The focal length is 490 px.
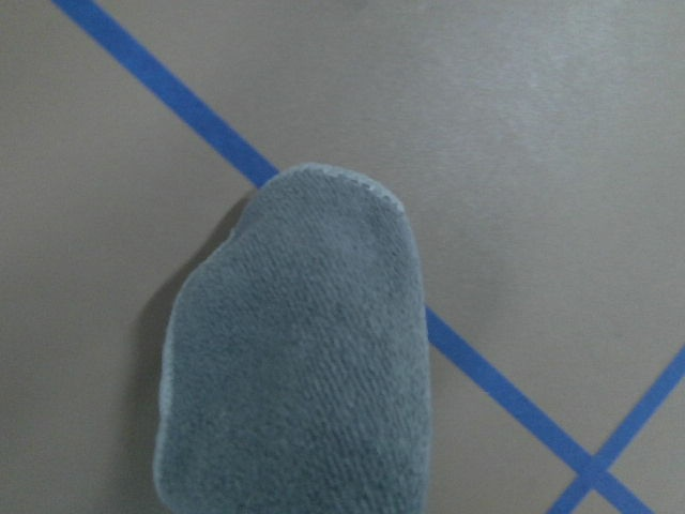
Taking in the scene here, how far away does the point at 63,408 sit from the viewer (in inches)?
7.06

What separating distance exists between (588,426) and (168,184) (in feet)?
0.658

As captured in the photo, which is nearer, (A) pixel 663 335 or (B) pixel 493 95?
(B) pixel 493 95

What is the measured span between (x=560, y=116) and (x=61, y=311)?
0.207m

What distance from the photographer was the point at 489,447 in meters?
0.208

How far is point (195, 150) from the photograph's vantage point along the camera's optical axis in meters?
0.181

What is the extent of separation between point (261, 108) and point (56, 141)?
0.073 m

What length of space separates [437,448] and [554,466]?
5.5 centimetres

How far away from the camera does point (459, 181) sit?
0.651ft

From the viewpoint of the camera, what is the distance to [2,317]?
0.572 feet

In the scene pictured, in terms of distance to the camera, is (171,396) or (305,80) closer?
(171,396)

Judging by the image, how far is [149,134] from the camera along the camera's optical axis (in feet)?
0.584

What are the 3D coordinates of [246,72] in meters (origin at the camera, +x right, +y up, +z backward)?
(-0.036, 0.067, -0.182)

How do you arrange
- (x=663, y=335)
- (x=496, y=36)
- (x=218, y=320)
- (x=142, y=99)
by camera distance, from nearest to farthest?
1. (x=218, y=320)
2. (x=142, y=99)
3. (x=496, y=36)
4. (x=663, y=335)

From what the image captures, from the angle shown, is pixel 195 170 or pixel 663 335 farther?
pixel 663 335

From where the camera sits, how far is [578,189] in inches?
8.16

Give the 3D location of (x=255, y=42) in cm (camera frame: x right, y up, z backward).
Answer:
(-3.3, 7.8, -18.2)

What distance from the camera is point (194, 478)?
149 mm

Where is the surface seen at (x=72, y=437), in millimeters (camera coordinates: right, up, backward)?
(-99, -67, -181)

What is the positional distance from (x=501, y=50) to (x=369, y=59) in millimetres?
54

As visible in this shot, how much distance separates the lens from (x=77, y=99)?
17.4 centimetres

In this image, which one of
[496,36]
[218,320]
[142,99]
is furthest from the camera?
[496,36]

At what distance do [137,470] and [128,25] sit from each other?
16.2 cm
